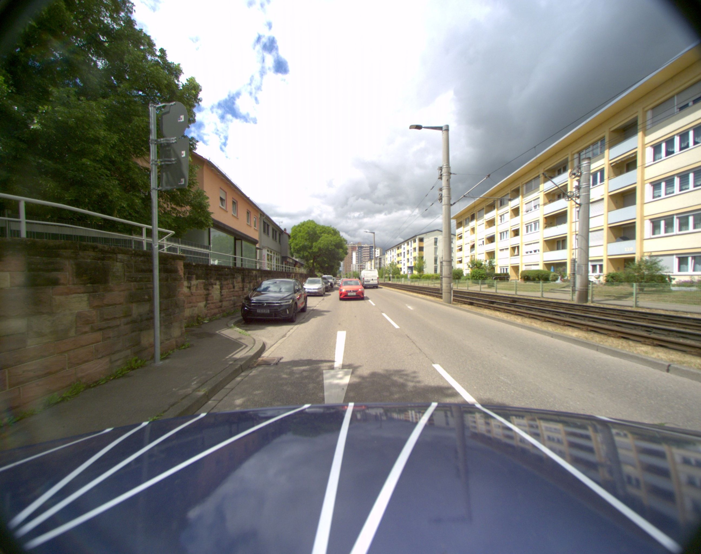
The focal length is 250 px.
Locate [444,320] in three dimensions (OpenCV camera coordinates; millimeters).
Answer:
(3374, 1498, 8978)

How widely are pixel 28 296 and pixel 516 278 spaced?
41.5 m

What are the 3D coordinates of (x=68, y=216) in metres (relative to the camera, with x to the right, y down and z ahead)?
(-7.49, -1.68, 6.51)

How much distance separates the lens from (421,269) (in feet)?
215

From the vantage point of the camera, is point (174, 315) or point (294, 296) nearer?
point (174, 315)

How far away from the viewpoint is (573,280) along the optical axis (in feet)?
45.6

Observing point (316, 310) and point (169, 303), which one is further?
point (316, 310)

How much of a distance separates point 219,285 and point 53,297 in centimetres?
612

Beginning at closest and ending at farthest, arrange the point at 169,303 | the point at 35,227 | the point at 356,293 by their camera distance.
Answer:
the point at 169,303 < the point at 35,227 < the point at 356,293

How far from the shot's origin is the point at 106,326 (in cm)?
337

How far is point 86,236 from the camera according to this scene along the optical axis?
7326mm

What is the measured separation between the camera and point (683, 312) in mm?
9906

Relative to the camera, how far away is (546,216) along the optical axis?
27.8 m

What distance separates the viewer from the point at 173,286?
467 centimetres

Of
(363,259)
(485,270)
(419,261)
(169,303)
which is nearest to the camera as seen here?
(169,303)

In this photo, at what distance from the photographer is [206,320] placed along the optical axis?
26.1 ft

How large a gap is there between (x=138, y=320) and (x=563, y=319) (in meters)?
13.2

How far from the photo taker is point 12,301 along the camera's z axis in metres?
2.43

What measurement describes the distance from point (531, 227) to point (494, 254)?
1112 cm

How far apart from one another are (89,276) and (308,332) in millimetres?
5287

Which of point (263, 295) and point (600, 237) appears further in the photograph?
point (600, 237)

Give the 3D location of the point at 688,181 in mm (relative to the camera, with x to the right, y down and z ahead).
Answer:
(21615, -6331, 15809)

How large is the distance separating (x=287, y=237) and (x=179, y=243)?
78.8 ft
